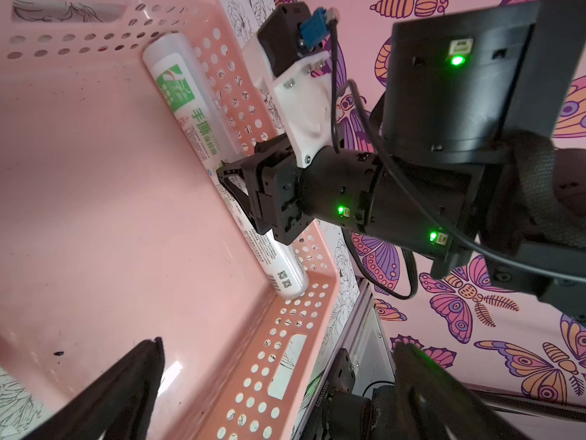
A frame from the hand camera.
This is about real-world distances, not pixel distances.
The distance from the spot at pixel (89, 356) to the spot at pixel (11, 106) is 16.9 centimetres.
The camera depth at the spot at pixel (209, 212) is 27.3 centimetres.
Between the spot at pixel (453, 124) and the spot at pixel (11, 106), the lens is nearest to the spot at pixel (453, 124).
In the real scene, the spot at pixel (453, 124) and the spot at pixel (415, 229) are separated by 5.5 centimetres, point to point.
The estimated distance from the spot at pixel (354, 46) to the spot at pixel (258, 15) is 18.8 centimetres.
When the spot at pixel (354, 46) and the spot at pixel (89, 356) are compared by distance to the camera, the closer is the spot at pixel (89, 356).
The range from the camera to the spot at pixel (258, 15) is 41.1 centimetres.
